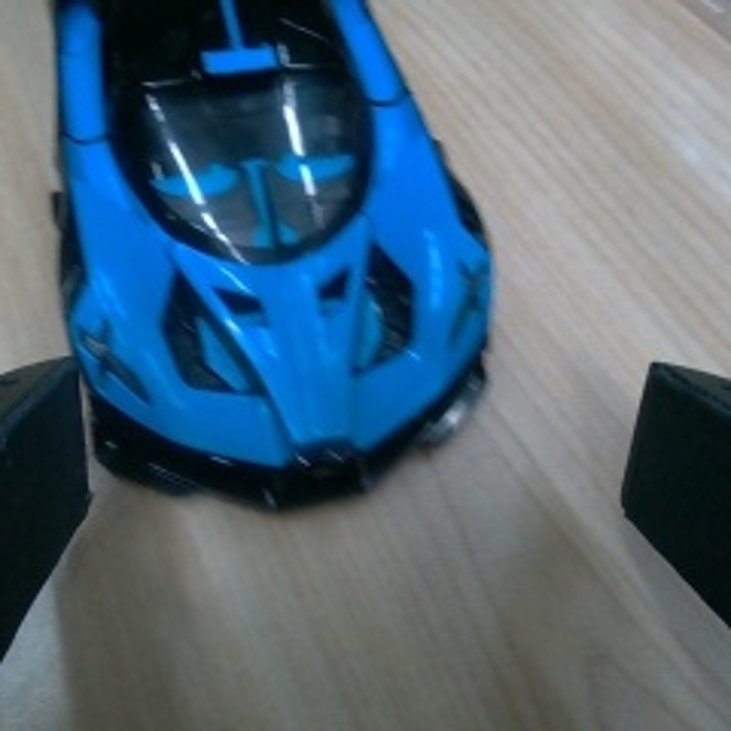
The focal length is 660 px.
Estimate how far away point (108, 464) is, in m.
0.108
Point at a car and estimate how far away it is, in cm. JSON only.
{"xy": [278, 251], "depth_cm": 9.1}
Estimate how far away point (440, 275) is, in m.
0.106
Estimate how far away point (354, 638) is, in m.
0.098
